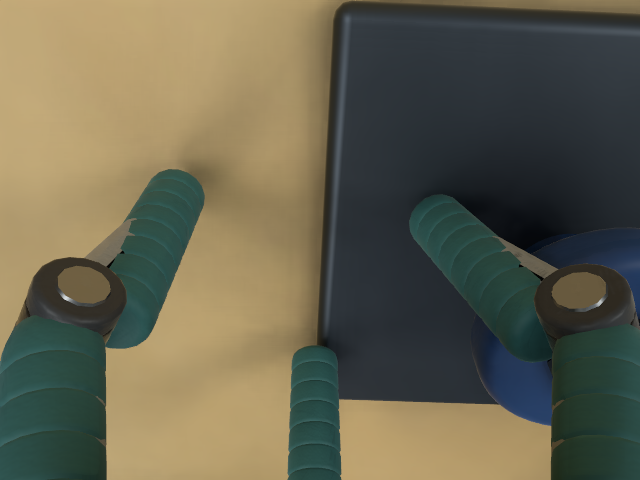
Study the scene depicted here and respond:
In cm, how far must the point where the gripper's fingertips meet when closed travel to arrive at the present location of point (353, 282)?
1.4

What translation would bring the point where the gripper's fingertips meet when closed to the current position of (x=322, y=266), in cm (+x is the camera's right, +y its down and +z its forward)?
(0.1, -0.3, 1.0)

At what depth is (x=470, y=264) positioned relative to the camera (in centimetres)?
9.8

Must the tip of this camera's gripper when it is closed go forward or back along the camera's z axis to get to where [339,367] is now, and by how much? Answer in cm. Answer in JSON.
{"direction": "forward", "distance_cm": 3.0}

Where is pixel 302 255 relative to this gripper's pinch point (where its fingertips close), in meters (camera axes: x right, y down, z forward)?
(-0.005, -0.006, 0.015)

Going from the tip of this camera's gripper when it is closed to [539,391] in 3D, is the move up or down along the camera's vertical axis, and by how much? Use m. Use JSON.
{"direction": "down", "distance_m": 0.024}

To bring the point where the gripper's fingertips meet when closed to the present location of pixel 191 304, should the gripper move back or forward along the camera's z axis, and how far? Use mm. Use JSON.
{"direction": "forward", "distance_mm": 26}

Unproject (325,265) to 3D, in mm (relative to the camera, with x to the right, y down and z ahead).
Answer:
(2, 7, 138)

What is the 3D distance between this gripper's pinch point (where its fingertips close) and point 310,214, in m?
0.019

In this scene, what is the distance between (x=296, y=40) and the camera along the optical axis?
112mm

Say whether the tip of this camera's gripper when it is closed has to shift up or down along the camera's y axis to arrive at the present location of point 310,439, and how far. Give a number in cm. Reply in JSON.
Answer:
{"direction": "down", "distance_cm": 4.1}

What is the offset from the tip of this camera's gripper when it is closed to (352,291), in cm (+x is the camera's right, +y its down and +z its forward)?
(1.0, 0.4, 1.2)

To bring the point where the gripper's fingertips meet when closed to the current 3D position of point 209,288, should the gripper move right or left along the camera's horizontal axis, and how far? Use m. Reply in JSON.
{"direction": "left", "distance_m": 0.033}

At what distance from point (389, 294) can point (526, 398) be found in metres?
0.044

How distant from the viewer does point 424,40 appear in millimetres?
104

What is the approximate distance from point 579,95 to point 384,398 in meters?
0.108

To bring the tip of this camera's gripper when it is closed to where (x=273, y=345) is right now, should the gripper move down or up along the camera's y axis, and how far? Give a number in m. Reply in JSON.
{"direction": "down", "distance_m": 0.024}

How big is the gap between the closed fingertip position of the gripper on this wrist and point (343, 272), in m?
0.011

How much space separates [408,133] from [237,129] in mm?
42

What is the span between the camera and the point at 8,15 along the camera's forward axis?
0.109 m
